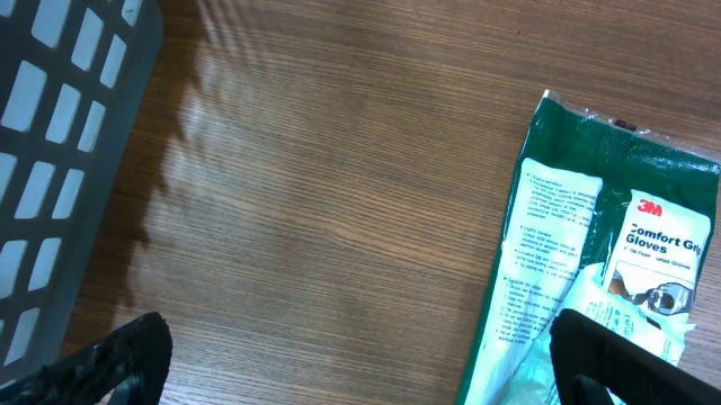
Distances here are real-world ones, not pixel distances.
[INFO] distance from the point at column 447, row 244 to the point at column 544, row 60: 0.146 meters
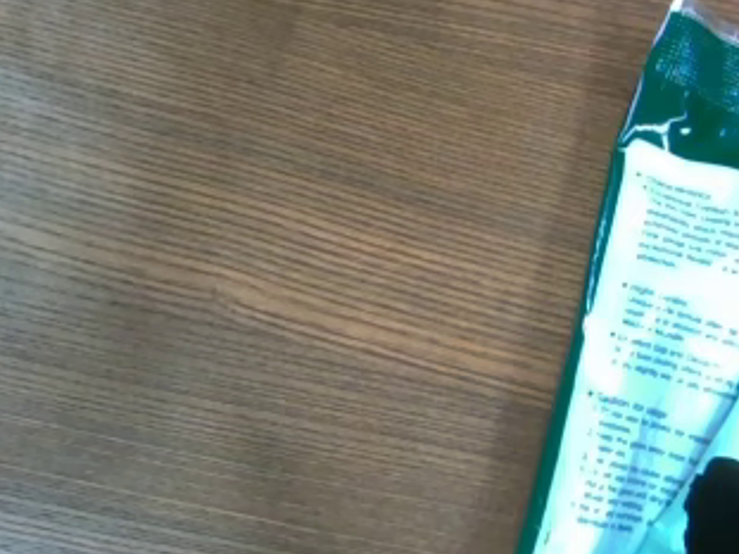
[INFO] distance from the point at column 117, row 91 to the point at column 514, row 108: 0.126 meters
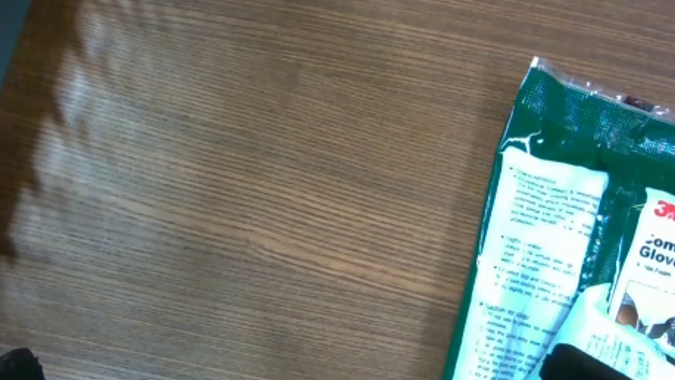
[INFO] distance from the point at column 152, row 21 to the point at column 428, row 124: 0.153 meters
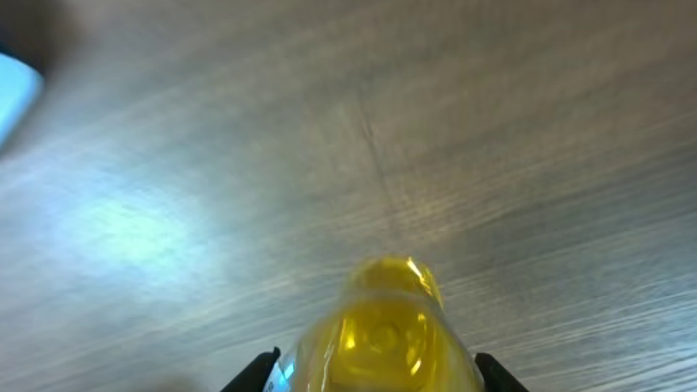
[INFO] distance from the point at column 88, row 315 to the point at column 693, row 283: 0.388 meters
